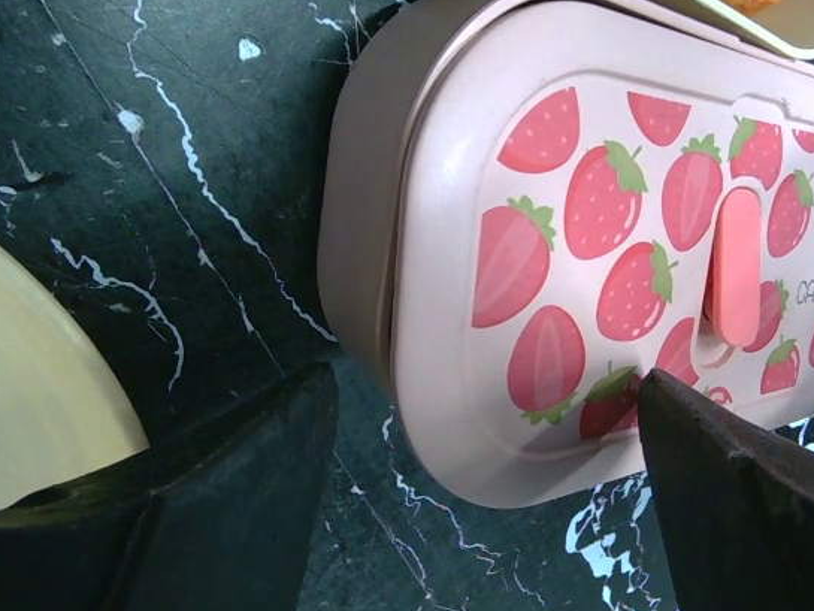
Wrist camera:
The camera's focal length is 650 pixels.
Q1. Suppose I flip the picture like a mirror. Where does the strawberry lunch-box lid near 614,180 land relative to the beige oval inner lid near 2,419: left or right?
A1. left

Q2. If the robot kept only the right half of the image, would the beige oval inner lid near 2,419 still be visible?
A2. no

